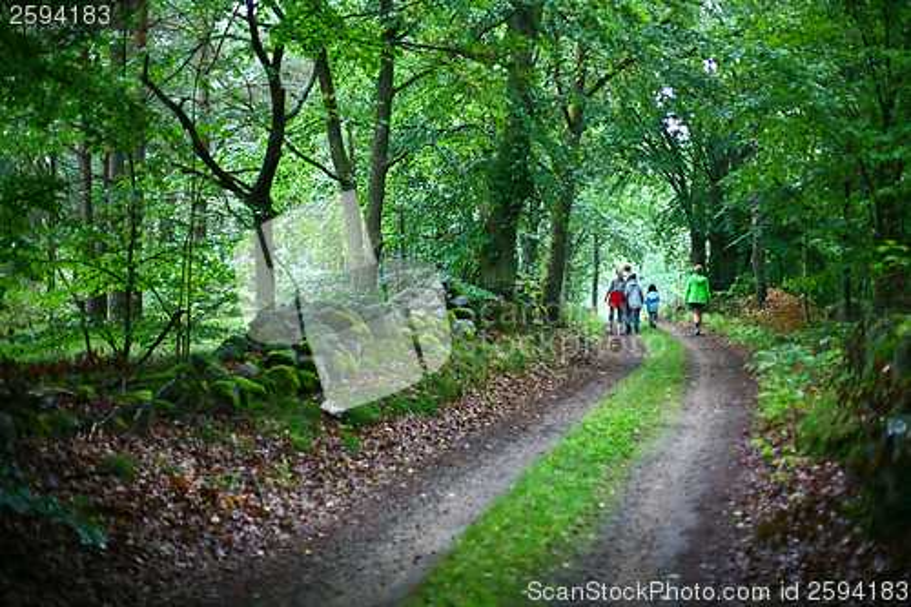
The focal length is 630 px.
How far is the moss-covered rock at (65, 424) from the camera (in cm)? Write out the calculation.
Opposite edges: (48, 424), (79, 424)
Real size ≈ 34.0 cm
Size in pixels = 79 - 48 = 31 px
Depth = focal length × real size / size in pixels = 630 × 34.0 / 31 = 691.0 cm
